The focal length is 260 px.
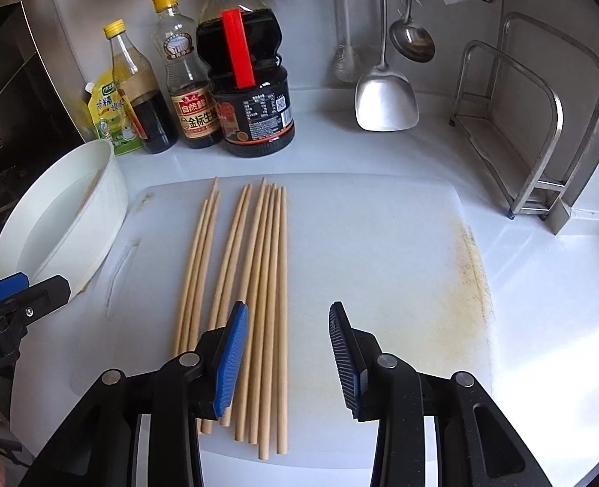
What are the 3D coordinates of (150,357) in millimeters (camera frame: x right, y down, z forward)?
(-124, 95, 180)

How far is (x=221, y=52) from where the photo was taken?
23.0 cm

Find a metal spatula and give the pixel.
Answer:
(385, 95)

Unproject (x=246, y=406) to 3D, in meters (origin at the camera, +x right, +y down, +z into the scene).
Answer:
(-0.036, 0.112, 0.155)

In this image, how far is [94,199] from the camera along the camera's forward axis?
21.6cm

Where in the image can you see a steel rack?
(544, 137)

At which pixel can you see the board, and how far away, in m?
(394, 258), 0.216 m

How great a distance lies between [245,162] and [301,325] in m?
0.23

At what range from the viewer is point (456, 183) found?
282 mm

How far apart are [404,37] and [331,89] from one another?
0.503 feet

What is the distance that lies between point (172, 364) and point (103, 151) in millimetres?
402

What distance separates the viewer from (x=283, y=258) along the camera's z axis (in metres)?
0.22

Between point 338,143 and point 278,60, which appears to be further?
point 338,143

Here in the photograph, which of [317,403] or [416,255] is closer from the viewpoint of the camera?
[317,403]

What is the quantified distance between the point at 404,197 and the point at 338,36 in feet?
0.89

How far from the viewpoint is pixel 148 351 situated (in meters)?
0.18

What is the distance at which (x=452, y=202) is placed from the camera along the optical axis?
24.8cm

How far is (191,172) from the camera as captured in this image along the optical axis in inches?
13.22

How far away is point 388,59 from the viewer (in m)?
0.32
